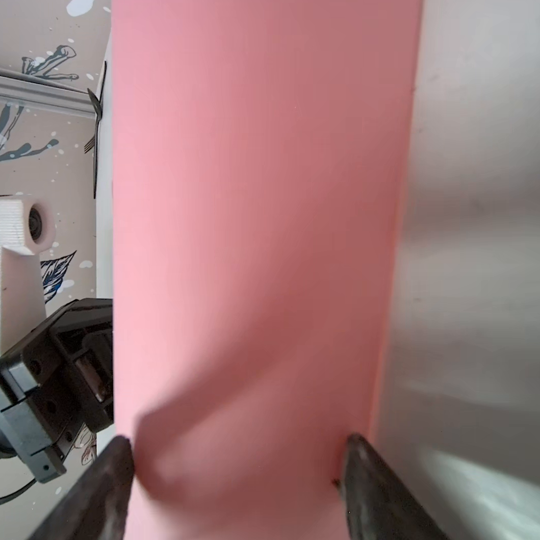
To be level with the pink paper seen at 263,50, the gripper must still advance 1.8 centimeters.
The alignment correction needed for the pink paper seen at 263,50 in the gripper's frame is 0.1 centimeters right and 9.1 centimeters up.
